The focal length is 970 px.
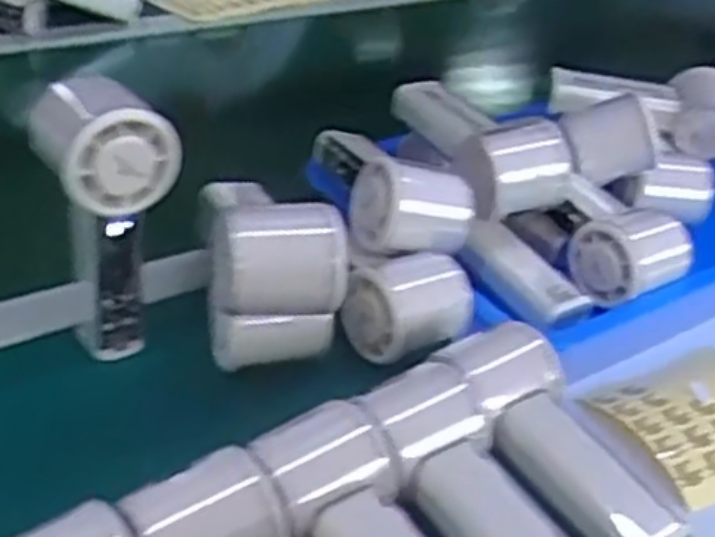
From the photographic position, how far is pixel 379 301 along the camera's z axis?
0.543 m

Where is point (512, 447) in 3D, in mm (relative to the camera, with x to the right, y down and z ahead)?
(78, 90, 486)

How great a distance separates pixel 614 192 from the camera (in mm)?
710

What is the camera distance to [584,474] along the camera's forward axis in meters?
0.486

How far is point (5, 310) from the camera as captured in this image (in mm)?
575

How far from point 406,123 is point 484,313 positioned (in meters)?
0.209

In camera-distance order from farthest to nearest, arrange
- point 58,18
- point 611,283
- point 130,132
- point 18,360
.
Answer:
point 58,18, point 611,283, point 18,360, point 130,132

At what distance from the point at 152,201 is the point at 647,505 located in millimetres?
295

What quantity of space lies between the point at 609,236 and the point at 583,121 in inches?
4.92

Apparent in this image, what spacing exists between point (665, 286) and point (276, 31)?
0.642 metres

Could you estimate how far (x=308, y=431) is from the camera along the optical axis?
44.4cm

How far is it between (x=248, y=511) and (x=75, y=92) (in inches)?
9.38

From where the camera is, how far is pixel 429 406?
477 mm

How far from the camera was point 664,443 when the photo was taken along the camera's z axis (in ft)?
1.696

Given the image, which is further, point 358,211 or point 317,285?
point 358,211

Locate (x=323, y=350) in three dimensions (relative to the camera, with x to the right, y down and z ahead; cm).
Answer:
(-1.9, 4.6, 54.6)

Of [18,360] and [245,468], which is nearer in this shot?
[245,468]

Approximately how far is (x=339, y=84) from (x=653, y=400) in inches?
27.10

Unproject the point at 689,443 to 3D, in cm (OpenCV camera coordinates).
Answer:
(18.0, 9.5, 52.0)

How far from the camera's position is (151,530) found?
0.392 m

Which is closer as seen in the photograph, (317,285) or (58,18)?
(317,285)

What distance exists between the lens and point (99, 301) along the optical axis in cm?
53.8

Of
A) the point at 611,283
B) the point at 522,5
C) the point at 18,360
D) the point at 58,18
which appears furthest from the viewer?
the point at 522,5
